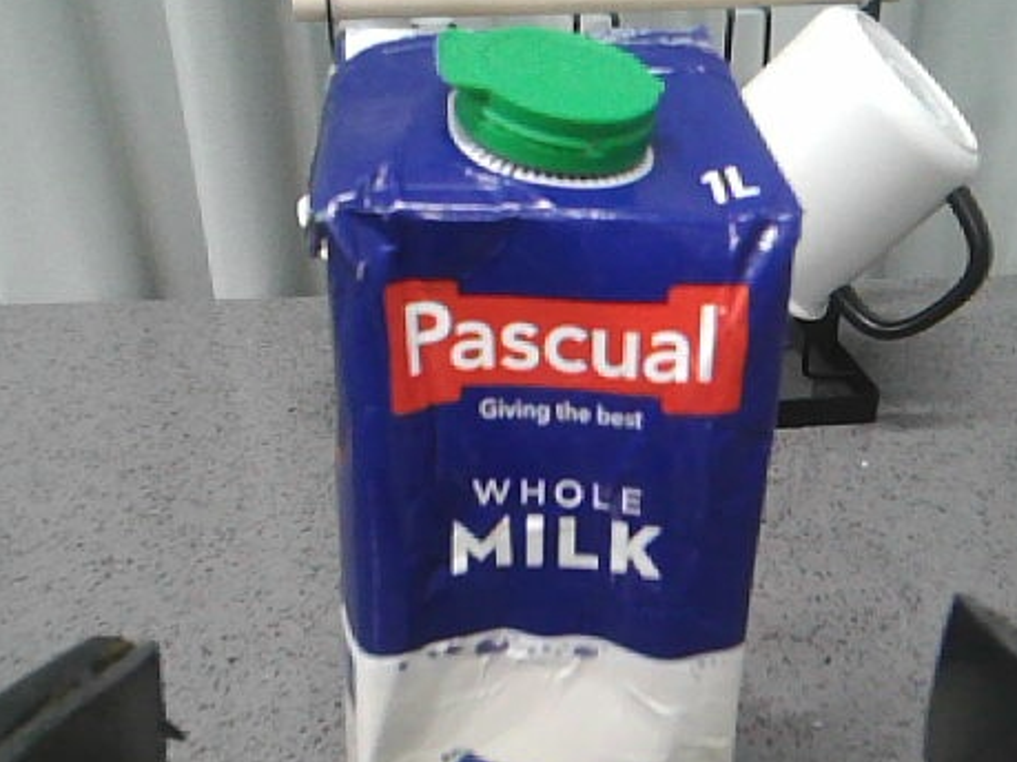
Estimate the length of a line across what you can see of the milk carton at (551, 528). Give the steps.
Physical span ≈ 6.9 cm
Opposite edges: (342, 532), (756, 526)
Span in pixels = √((756 − 342)² + (532 − 526)²) = 414 px
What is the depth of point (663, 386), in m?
0.168
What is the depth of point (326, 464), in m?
0.461
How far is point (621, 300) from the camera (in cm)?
16.2
